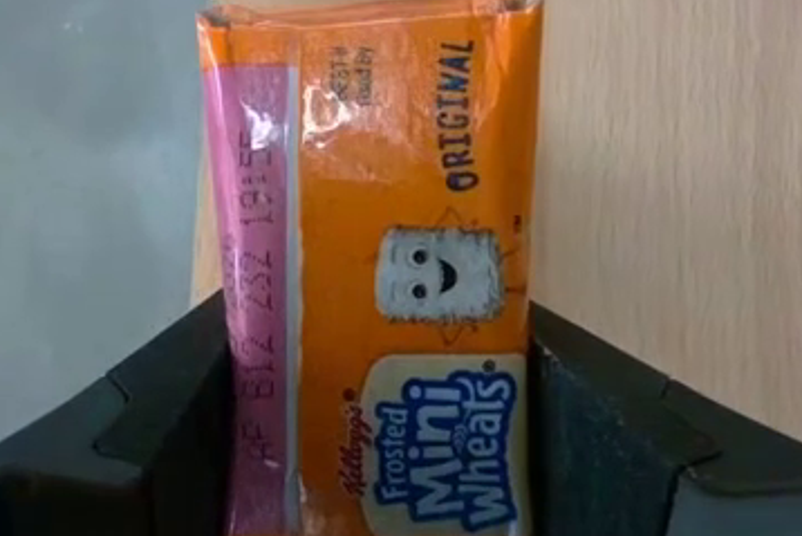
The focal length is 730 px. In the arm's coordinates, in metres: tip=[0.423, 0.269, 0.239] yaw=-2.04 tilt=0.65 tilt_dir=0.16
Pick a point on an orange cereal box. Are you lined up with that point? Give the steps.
Orange cereal box: pixel (370, 97)
Going straight down, the gripper lands at: (374, 320)
Gap right in the image ~ 0.011 m
Gap up in the image ~ 0.024 m
Image right, in the arm's axes = (cos(yaw), sin(yaw)) = (cos(-2.04), sin(-2.04)) = (-0.452, -0.892)
Image up, in the arm's axes = (-sin(yaw), cos(yaw)) = (0.892, -0.452)
Move = gap right * image right + gap up * image up = 0.011 * (-0.452, -0.892) + 0.024 * (0.892, -0.452) = (0.016, -0.021) m
New position = tip + move = (0.423, 0.269) + (0.016, -0.021) = (0.439, 0.248) m
Length of the move = sqrt(0.016**2 + (-0.021)**2) = 0.026 m
Lined up (within 0.02 m)? 0.026 >= 0.02, so no
